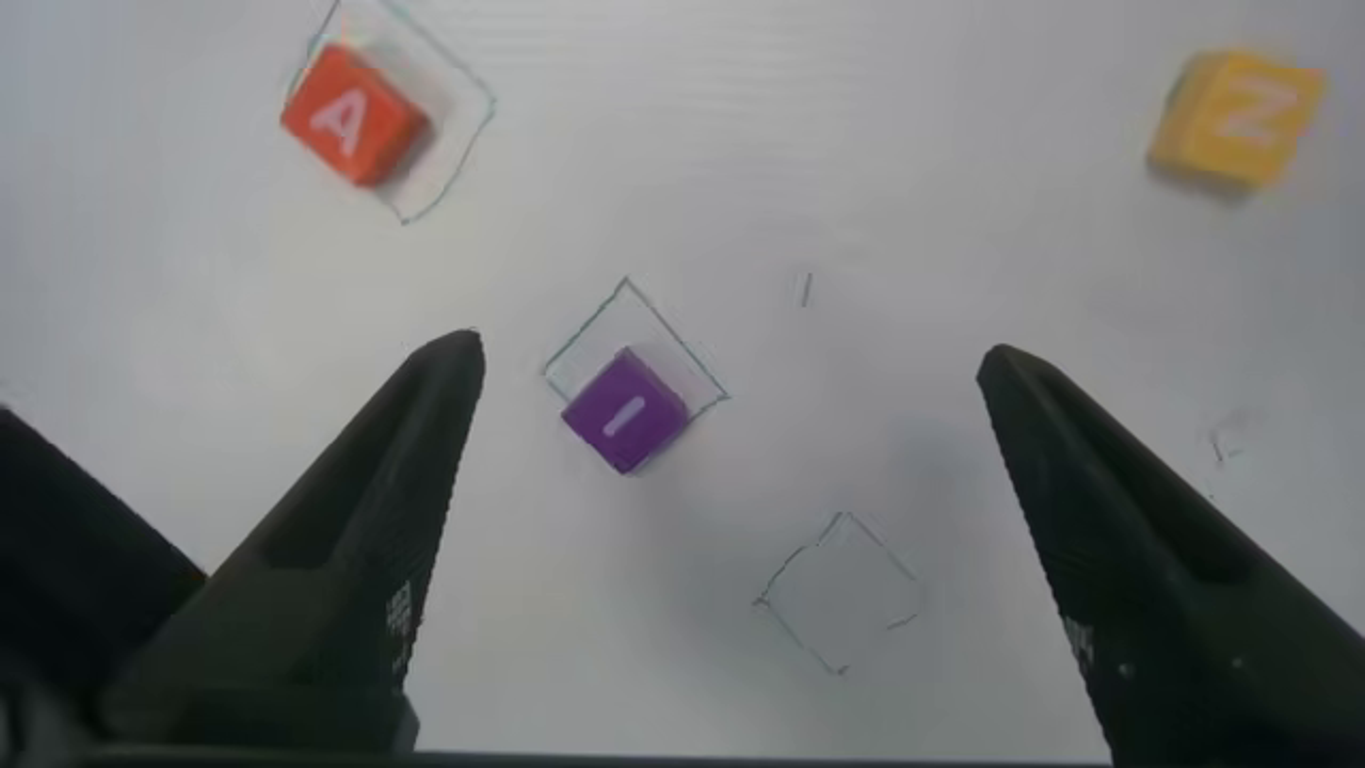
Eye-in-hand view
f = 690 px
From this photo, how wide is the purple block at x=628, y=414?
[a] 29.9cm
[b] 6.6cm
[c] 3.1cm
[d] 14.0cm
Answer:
[c]
